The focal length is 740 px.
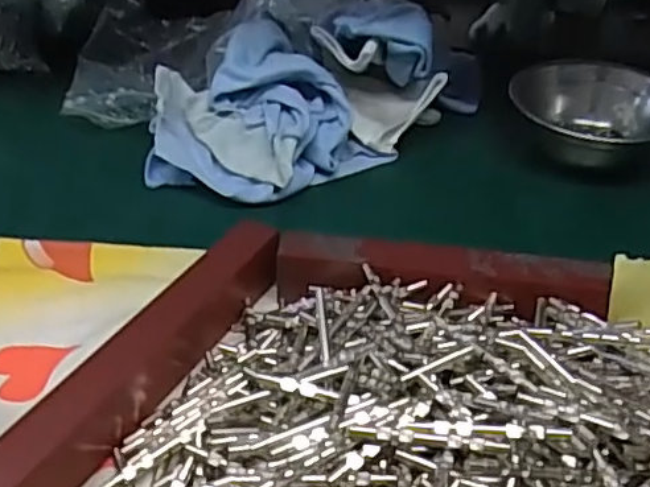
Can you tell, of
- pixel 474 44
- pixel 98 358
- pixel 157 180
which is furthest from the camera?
pixel 474 44

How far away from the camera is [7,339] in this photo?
41.4cm

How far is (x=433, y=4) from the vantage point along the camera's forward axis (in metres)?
0.778

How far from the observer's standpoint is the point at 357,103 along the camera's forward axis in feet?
1.968

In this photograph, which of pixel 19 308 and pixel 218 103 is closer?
pixel 19 308

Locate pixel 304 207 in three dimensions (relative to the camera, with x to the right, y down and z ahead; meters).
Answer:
(-0.015, -0.026, 0.535)

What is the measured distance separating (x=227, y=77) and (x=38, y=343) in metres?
0.247

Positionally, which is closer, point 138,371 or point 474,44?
point 138,371

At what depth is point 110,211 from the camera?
75.5cm

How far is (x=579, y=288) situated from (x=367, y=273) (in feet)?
0.380

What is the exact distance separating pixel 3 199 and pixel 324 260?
0.426 m

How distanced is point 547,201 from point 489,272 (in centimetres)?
16.7

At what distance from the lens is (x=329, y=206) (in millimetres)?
538

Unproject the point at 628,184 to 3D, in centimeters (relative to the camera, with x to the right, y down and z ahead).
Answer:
(23.0, -4.5, 57.5)

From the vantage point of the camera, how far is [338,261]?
0.422 m

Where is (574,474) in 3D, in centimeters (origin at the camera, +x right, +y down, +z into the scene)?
(10.6, 9.9, 31.7)

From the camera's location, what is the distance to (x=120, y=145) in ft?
2.431

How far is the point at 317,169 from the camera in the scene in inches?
21.98

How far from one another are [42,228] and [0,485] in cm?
47.2

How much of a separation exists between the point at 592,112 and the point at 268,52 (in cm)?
25.7

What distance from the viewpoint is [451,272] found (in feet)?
1.382

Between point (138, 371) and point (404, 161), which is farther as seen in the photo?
point (404, 161)

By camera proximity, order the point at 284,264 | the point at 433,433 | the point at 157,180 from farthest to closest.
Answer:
1. the point at 157,180
2. the point at 284,264
3. the point at 433,433
